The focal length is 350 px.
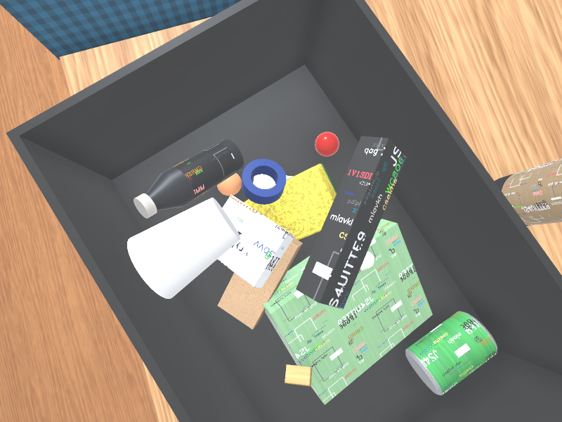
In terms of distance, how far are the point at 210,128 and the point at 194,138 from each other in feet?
0.11

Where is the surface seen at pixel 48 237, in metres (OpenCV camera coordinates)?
(-0.982, 0.111, 1.463)

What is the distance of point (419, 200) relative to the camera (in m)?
0.52

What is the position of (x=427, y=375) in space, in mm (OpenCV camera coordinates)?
(207, 232, 490)

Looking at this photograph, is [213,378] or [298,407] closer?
[213,378]

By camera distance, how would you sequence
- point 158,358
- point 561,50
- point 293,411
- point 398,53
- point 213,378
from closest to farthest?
1. point 158,358
2. point 398,53
3. point 213,378
4. point 293,411
5. point 561,50

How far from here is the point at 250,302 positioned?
1.441 feet

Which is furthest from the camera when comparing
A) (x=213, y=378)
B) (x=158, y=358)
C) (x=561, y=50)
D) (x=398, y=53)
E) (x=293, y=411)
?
(x=561, y=50)

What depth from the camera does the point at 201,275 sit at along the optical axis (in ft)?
1.83

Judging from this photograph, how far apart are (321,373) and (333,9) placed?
0.46 m

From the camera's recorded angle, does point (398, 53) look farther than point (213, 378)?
No

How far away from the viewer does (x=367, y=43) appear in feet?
1.35

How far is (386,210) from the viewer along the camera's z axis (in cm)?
58.4

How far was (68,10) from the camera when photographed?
522 mm

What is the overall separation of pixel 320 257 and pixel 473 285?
0.959 ft

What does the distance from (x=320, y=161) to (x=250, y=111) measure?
147mm

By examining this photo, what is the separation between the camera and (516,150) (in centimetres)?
61.1

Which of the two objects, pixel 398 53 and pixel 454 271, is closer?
pixel 398 53

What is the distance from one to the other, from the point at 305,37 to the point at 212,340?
0.49m

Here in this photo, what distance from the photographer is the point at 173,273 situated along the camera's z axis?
344 millimetres

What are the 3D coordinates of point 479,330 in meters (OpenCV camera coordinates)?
(0.285, 0.172, 0.498)

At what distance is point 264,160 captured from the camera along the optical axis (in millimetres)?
411

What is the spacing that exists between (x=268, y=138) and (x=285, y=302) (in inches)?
11.47
